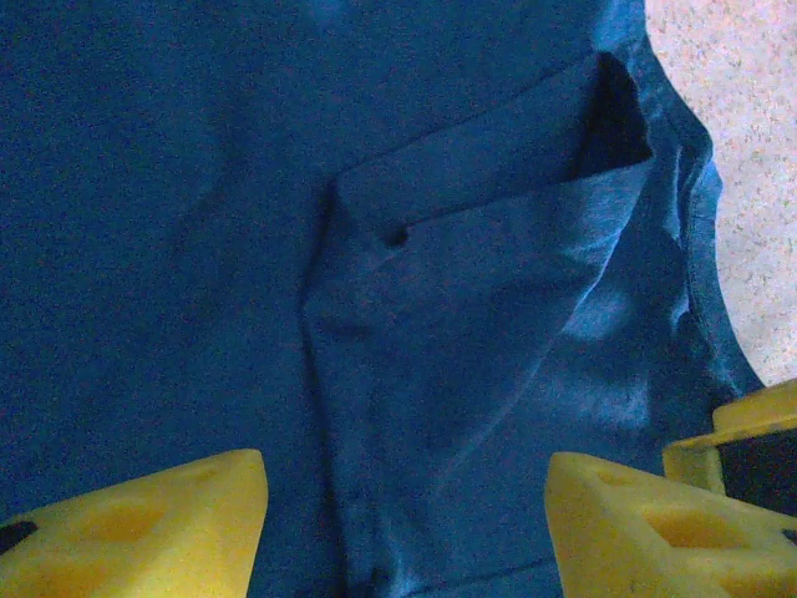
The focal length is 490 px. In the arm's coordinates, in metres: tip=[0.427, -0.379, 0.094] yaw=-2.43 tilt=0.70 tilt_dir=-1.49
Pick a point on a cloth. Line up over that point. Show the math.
Cloth: pixel (389, 246)
Going straight down, the gripper lands at: (311, 420)
Gap right in the image ~ 0.026 m
Gap up in the image ~ 0.058 m
Image right, in the arm's axes = (cos(yaw), sin(yaw)) = (cos(-2.43), sin(-2.43)) = (-0.757, -0.653)
Image up, in the arm's axes = (-sin(yaw), cos(yaw)) = (0.653, -0.757)
Move = gap right * image right + gap up * image up = 0.026 * (-0.757, -0.653) + 0.058 * (0.653, -0.757) = (0.018, -0.061) m
Goal = tip + move = (0.427, -0.379) + (0.018, -0.061) = (0.445, -0.440) m
Length of the move = sqrt(0.018**2 + (-0.061)**2) = 0.064 m
Lined up before moving (within 0.02 m)? 0.064 >= 0.02, so no
